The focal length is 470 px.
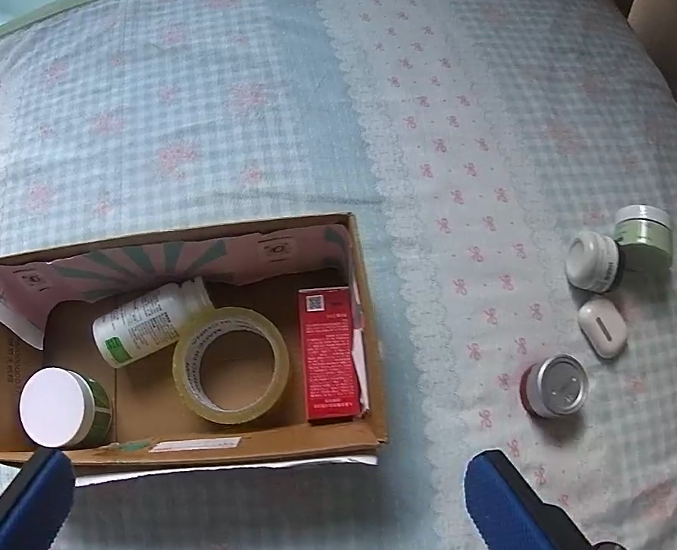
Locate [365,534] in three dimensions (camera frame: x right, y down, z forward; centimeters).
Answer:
(2.9, 21.4, 34.5)

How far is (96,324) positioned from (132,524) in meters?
0.183

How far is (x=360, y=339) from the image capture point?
320 millimetres

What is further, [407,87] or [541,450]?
[407,87]

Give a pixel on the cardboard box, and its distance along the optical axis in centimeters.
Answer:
(188, 449), 29.7 centimeters

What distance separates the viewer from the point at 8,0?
701 mm

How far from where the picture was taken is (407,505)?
356mm

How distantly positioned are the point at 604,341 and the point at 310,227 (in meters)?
0.298

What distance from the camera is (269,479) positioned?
361 mm

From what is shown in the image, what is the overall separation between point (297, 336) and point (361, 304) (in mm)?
101

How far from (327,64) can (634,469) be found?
1.770 ft

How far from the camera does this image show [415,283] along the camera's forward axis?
426 mm

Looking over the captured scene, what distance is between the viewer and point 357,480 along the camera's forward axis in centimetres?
36.3

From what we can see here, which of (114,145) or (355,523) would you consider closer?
(355,523)

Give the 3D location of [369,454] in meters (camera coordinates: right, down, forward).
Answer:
(0.023, 0.117, 0.291)

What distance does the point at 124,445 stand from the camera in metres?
0.319

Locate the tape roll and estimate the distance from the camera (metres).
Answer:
[231,363], 0.394 metres

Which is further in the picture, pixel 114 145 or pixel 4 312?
pixel 114 145

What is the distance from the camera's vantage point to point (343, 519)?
350 mm
